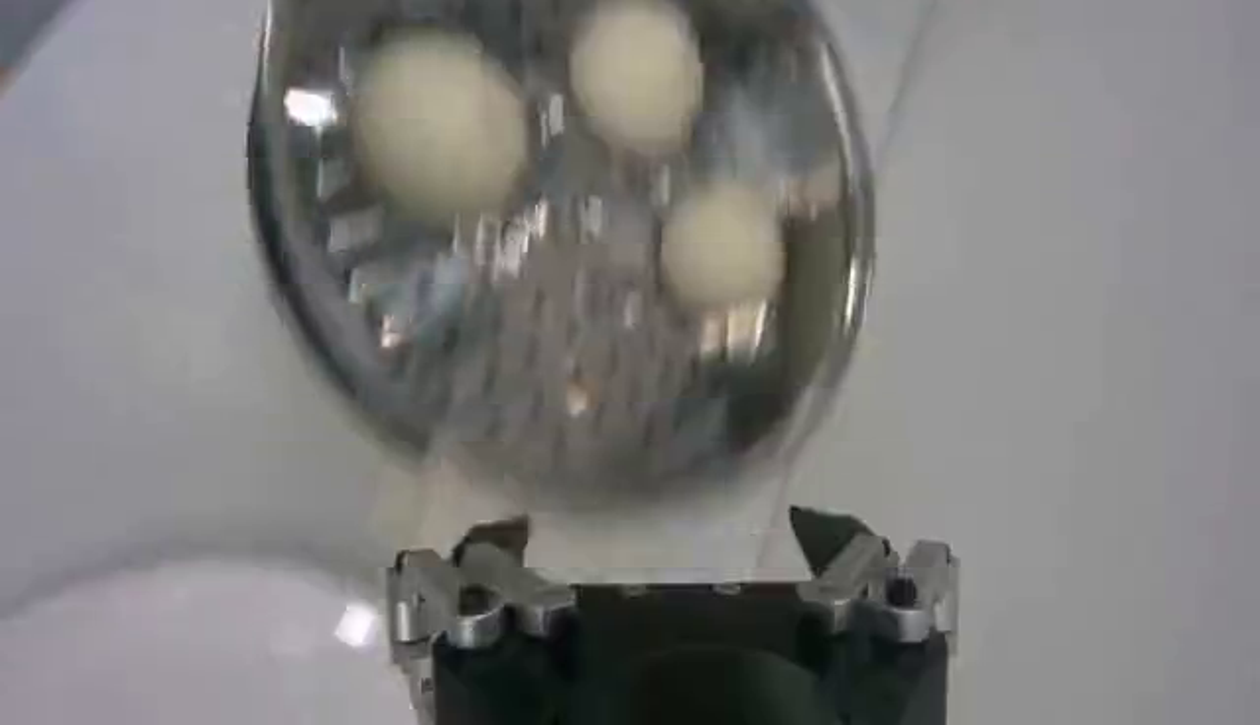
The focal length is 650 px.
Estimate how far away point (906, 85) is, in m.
0.735
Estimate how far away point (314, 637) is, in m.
0.373
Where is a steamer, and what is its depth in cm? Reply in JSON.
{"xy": [573, 373], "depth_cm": 33.0}
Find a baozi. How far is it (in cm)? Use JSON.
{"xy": [438, 117], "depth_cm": 25.2}
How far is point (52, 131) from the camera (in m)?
0.339
